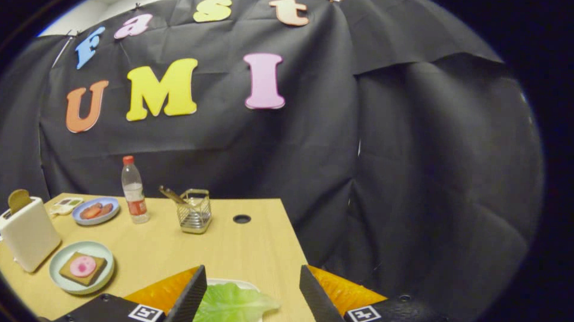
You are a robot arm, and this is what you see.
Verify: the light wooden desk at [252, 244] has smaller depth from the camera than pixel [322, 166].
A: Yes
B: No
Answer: A: Yes
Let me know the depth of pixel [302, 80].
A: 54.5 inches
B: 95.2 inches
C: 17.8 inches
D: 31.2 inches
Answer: D: 31.2 inches
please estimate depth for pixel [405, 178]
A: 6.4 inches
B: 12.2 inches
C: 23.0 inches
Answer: C: 23.0 inches
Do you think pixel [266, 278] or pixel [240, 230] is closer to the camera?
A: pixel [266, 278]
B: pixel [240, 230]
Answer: A: pixel [266, 278]
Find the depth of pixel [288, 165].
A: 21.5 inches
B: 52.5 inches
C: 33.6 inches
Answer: C: 33.6 inches
